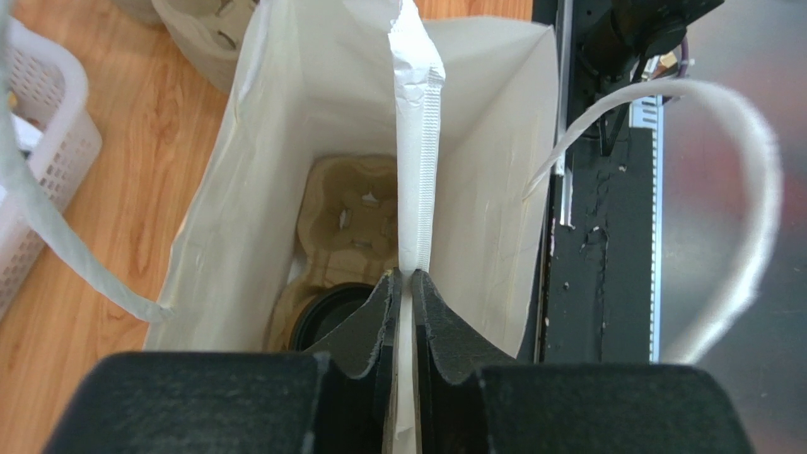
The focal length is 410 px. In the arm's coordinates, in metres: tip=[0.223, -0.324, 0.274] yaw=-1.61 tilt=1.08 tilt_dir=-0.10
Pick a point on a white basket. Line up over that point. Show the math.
White basket: pixel (48, 77)
Where the gripper would land: (382, 302)
Gap right in the image ≈ -0.270 m
Gap up in the image ≈ 0.168 m
Image right, in the arm's axes = (cos(yaw), sin(yaw)) = (cos(-1.61), sin(-1.61)) = (-0.039, -0.999)
Image up, in the arm's axes = (-sin(yaw), cos(yaw)) = (0.999, -0.039)
Move = gap right * image right + gap up * image up = -0.270 * (-0.039, -0.999) + 0.168 * (0.999, -0.039) = (0.178, 0.263) m
Target = tip + move = (0.223, -0.324) + (0.178, 0.263) = (0.401, -0.061) m
Length of the move = sqrt(0.178^2 + 0.263^2) = 0.318 m
Lined up already (within 0.02 m)? 0.318 >= 0.02, so no
